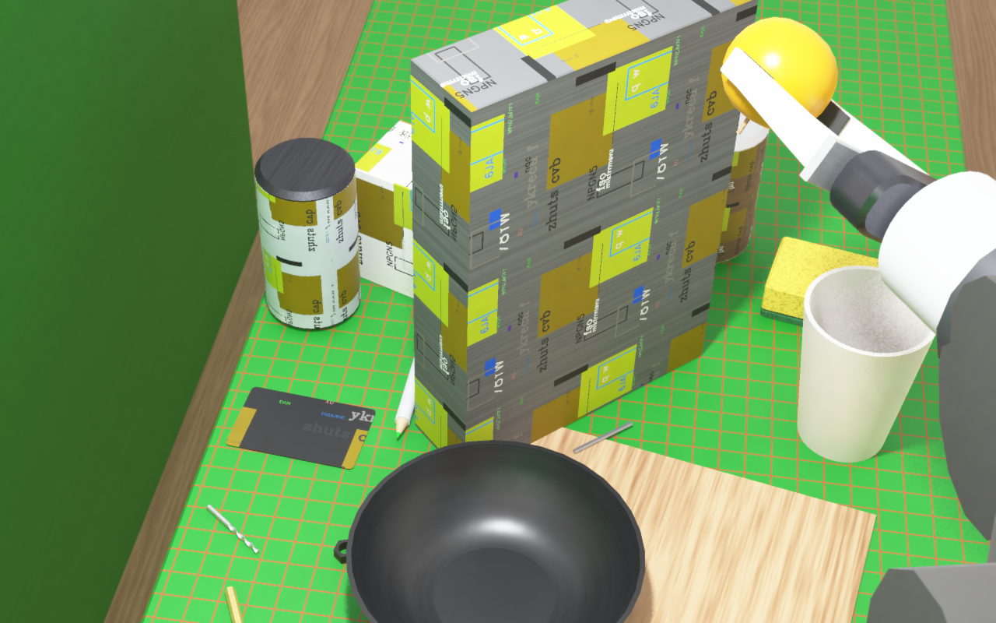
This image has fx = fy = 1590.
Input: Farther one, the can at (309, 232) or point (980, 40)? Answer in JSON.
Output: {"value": "point (980, 40)"}
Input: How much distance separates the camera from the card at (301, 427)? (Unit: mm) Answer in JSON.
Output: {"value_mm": 1034}
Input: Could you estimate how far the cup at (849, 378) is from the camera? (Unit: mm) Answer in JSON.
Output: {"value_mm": 964}
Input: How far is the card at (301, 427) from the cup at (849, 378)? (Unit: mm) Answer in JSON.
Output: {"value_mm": 350}
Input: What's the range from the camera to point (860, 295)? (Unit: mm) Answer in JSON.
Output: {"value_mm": 1013}
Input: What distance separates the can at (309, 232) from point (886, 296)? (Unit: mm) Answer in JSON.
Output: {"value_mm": 373}
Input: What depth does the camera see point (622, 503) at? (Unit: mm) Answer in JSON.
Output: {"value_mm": 934}
